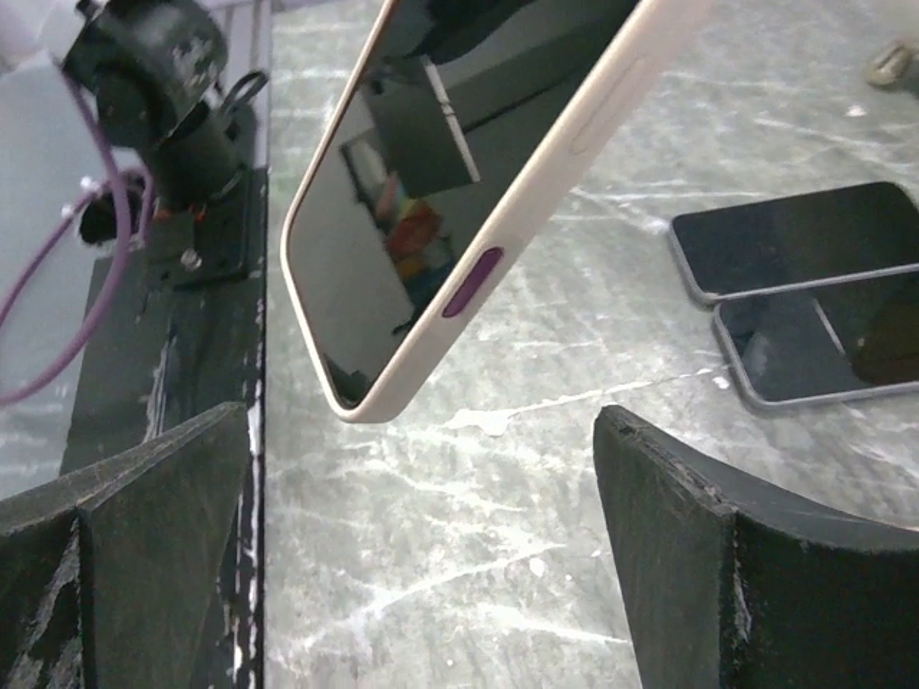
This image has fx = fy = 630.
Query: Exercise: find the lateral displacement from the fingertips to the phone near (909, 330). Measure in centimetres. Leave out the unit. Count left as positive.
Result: -25.4
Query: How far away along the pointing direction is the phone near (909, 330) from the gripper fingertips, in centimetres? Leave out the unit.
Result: 13.7
